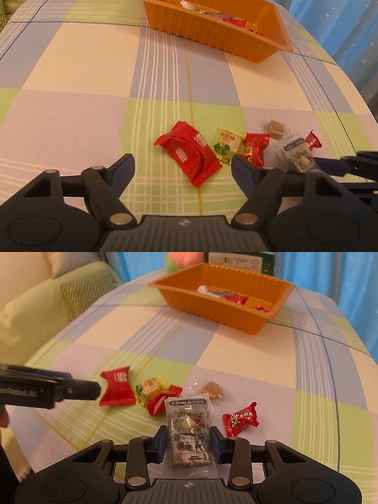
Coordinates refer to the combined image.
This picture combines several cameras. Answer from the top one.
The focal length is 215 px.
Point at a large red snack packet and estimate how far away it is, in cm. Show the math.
Location: (190, 154)
Opposite edges: (170, 131), (211, 175)
Apparent span = √((211 − 170)² + (175 − 131)²) = 60 px
Real span ≈ 6.0 cm
Depth = focal length × real span / apparent span = 215 × 6.0 / 60 = 21.5 cm
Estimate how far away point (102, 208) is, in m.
0.064
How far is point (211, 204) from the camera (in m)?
0.187
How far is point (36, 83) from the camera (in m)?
0.228
